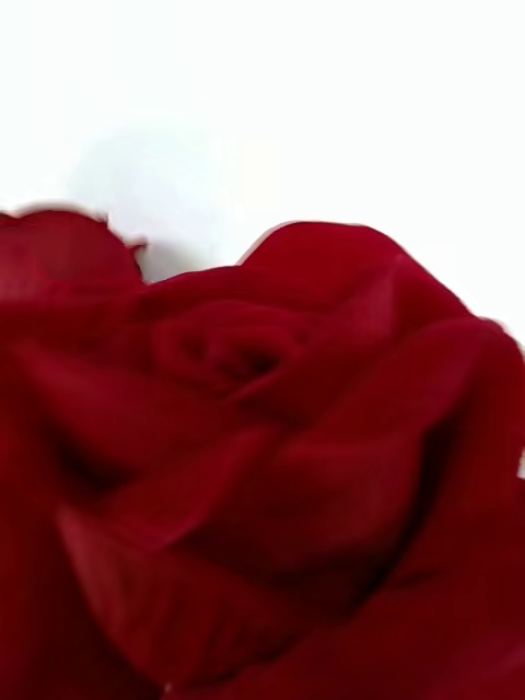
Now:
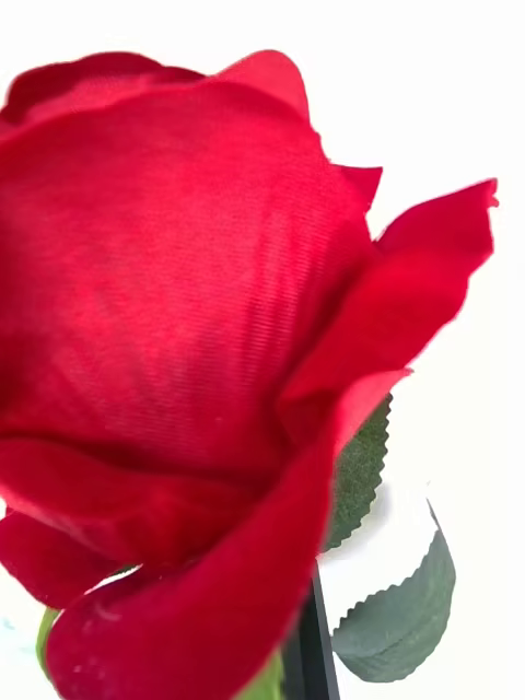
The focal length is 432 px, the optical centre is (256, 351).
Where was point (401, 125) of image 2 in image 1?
[274, 133]
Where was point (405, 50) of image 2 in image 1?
[282, 74]
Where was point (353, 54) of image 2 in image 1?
[245, 75]
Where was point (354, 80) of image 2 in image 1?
[244, 96]
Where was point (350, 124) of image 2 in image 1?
[238, 130]
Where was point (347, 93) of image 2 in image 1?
[237, 106]
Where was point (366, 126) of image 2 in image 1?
[249, 132]
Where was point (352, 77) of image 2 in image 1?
[242, 93]
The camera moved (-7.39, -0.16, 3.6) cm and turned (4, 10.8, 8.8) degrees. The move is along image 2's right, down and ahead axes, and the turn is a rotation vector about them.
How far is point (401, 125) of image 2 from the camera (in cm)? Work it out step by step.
Match in image 1: (274, 133)
Lens distortion: small
Without the rotation = (274, 133) rotated by (-4, -10.8, -8.8) degrees = (162, 172)
Disparity in x = 162 - 401 = -239 px
Pixels from centre = 162 - 256 = -94 px
Depth = (focal length × move right - pixels from centre × move ahead) / disparity = (432 × (-7.39) - (-94) × 3.6) / (-239) = (-3192.48 - (-338.4)) / (-239) = -2854.08 / (-239) = 11.9 cm
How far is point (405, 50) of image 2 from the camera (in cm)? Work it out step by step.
Match in image 1: (282, 74)
Lens distortion: small
Without the rotation = (282, 74) rotated by (-4, -10.8, -8.8) degrees = (162, 116)
Disparity in x = 162 - 405 = -243 px
Pixels from centre = 162 - 256 = -94 px
Depth = (focal length × move right - pixels from centre × move ahead) / disparity = (432 × (-7.39) - (-94) × 3.6) / (-243) = (-3192.48 - (-338.4)) / (-243) = -2854.08 / (-243) = 11.7 cm
